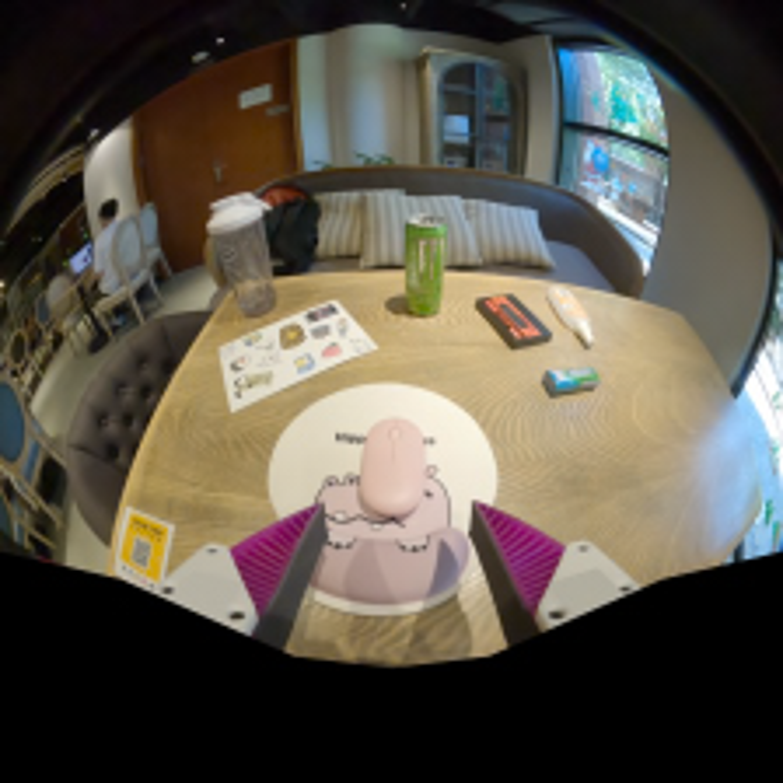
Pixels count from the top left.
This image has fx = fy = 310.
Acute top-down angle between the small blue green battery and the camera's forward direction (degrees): 90
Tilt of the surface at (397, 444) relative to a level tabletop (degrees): 12
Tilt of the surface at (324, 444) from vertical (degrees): 89
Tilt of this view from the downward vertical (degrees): 41
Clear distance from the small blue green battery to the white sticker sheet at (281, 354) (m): 0.228
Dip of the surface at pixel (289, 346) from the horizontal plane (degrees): 1
